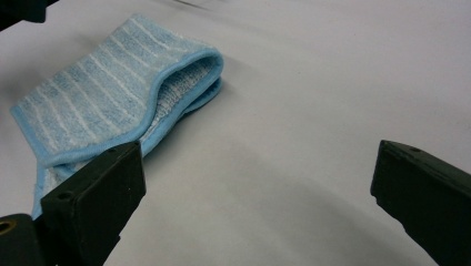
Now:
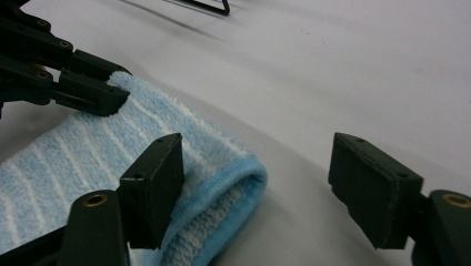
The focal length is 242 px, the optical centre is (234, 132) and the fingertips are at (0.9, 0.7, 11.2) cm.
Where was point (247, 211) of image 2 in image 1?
[209, 82]
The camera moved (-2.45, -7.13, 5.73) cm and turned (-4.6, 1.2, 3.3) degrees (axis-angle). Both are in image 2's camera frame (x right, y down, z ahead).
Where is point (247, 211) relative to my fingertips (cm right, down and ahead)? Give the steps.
Same point in image 1: (209, 82)
Lens distortion: small
Corrected for the turn = (209, 82) rotated by (4.6, -1.2, -3.3) degrees = (200, 63)
Shift in y = 63 - 211 = -148 px
Pixels from centre = 63 - 132 = -69 px
Depth = (focal length · move down - pixels from centre · move ahead) / shift = (242 · (-7.13) - (-69) · 5.73) / (-148) = (-1725.46 - (-395.37)) / (-148) = -1330.09 / (-148) = 9.0 cm
Right of the camera = (x - centre x) · depth / focal length = (247 - 234) · 9.0 / 242 = 0.5 cm
Down from the camera = (y - centre y) · depth / focal length = (211 - 132) · 9.0 / 242 = 2.9 cm
From the fingertips = (right, down, depth) - fingertips = (0.5, 2.9, 9.0) - (0.9, 0.7, 11.2) = (-0.4, 2.2, -2.2) cm
Between the fingers? maybe
